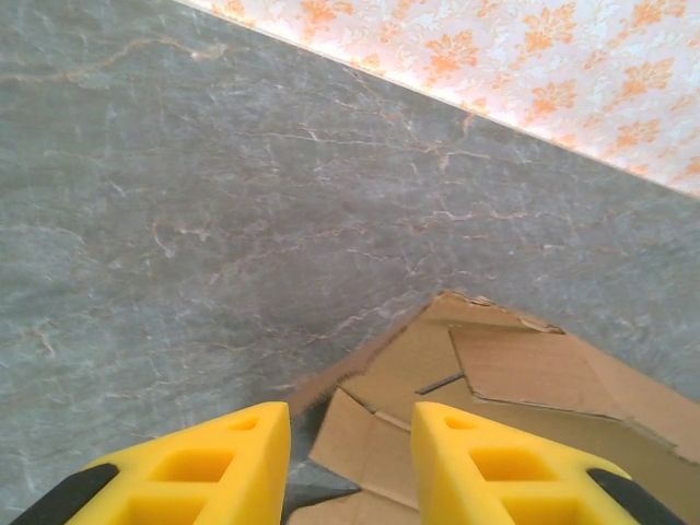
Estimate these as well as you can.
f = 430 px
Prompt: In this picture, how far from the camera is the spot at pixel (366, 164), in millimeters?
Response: 385

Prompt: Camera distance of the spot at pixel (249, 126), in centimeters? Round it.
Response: 35

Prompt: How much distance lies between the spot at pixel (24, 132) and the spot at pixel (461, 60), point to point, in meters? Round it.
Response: 0.39

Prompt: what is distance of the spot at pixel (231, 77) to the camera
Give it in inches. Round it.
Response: 14

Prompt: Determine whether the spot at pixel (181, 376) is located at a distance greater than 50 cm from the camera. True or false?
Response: false

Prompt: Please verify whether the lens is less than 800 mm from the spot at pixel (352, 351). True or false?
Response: true

